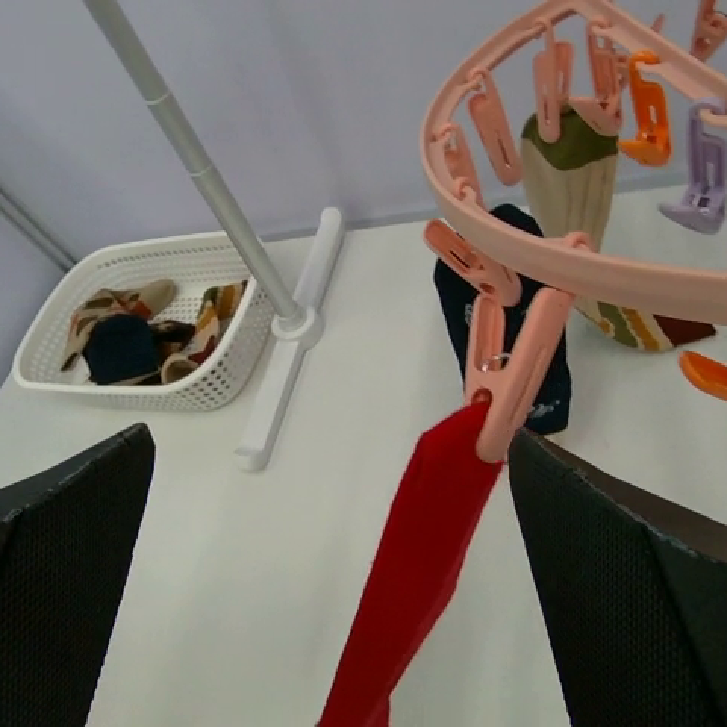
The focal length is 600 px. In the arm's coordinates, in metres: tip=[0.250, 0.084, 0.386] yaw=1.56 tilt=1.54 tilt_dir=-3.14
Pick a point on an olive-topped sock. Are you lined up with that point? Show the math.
Olive-topped sock: pixel (568, 173)
Going straight down, the gripper lands at: (544, 684)
Offset right in the picture ≈ 0.100 m
Offset up in the picture ≈ 0.257 m
Picture right, in the arm's axes = (cos(yaw), sin(yaw)) = (cos(1.56), sin(1.56)) = (0.011, 1.000)
Picture up, in the arm's axes = (-sin(yaw), cos(yaw)) = (-1.000, 0.011)
Move = offset right · picture right + offset up · picture up = 0.100 · (0.011, 1.000) + 0.257 · (-1.000, 0.011) = (-0.256, 0.103) m
New position = tip + move = (0.250, 0.084) + (-0.256, 0.103) = (-0.006, 0.187) m
Distance to move = √((-0.256)² + 0.103²) = 0.276 m
Lined up (within 0.02 m)? 0.276 ≥ 0.02, so no
